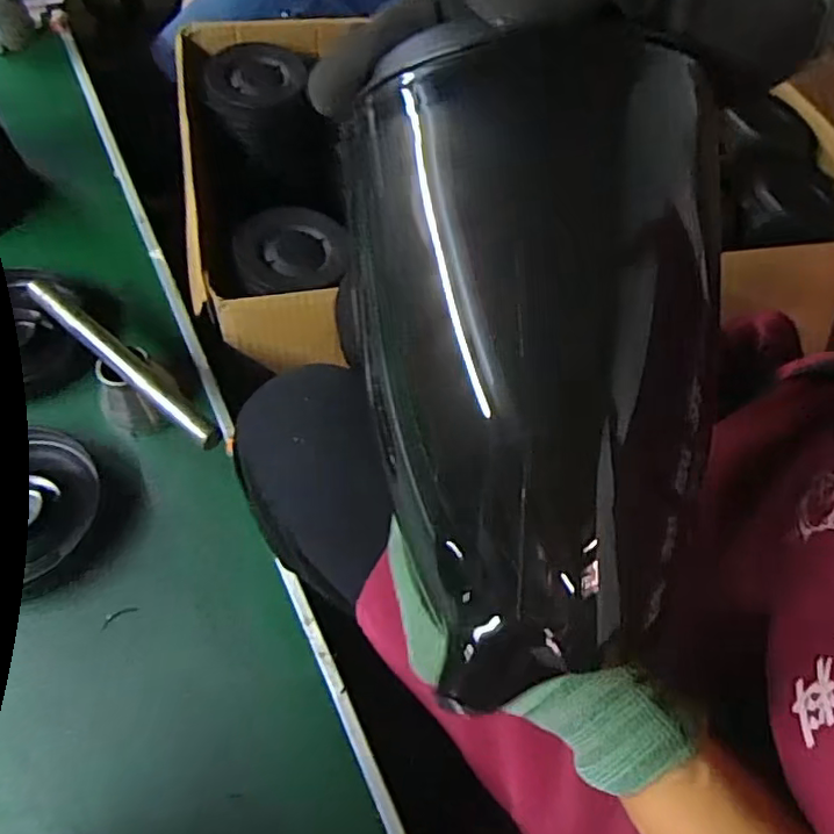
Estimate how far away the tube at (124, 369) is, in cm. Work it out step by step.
Endpoints: (27, 280), (217, 445)
Actual size ~ 18.2 cm
Apparent size = sqrt((217 - 27)**2 + (445 - 280)**2) = 252 px
Focal length ~ 670 px
Distance = focal length * actual size / apparent size = 670 * 18.2 / 252 = 48.4 cm
